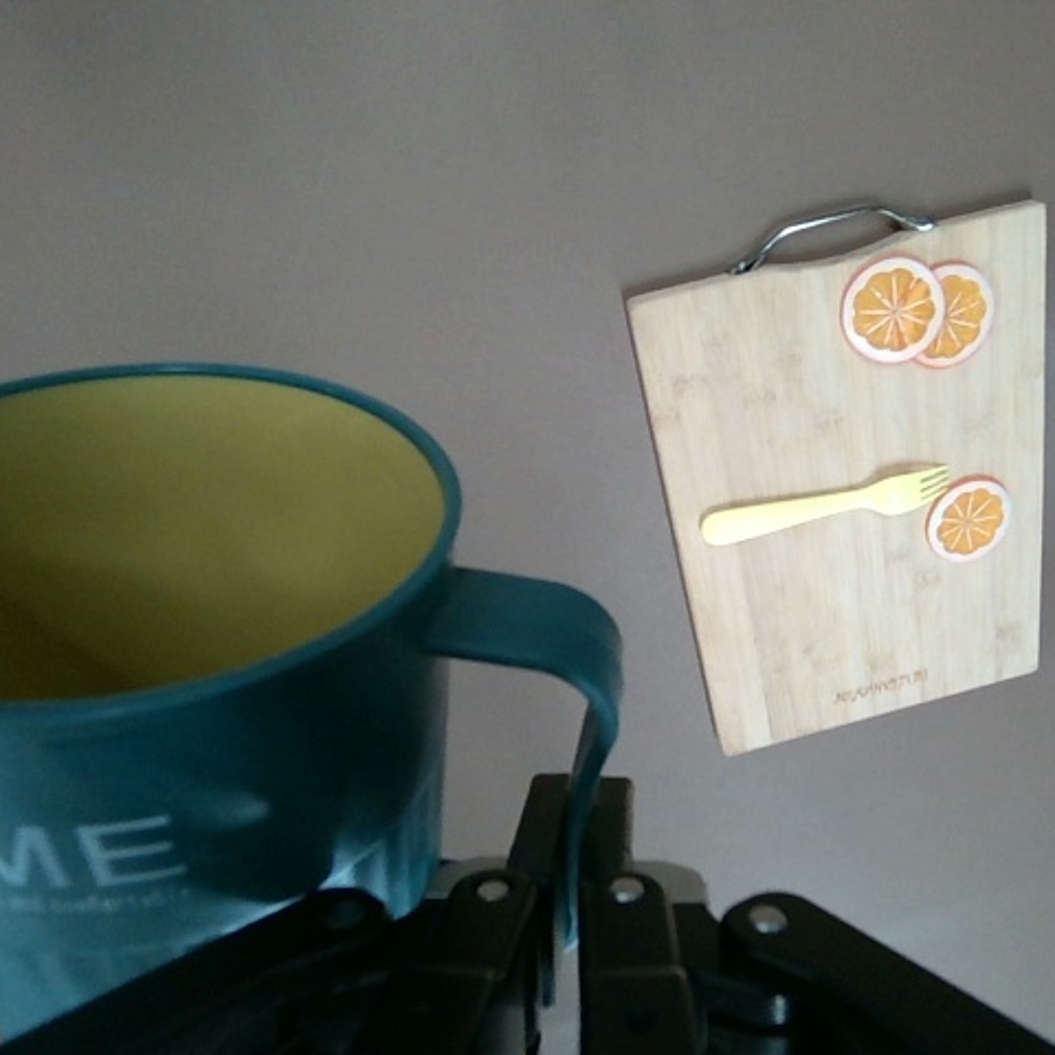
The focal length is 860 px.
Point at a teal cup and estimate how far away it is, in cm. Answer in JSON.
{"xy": [198, 605], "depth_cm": 15.0}
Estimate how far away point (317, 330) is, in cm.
45.3
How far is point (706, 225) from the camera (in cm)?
46.0
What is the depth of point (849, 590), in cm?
56.1
